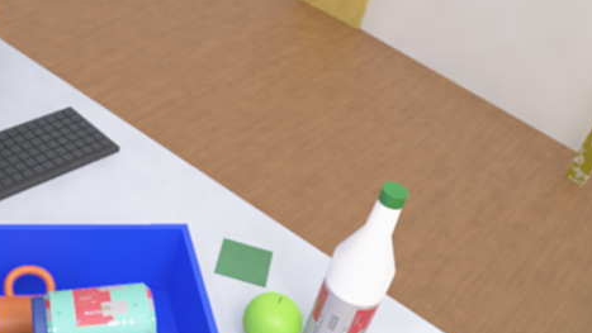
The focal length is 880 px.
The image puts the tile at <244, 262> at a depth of 4.2 feet.
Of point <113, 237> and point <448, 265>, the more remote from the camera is point <448, 265>.
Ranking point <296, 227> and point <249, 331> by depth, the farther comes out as point <296, 227>.
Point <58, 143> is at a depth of 4.5 feet.
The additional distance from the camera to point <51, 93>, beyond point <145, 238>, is 1.2 feet.
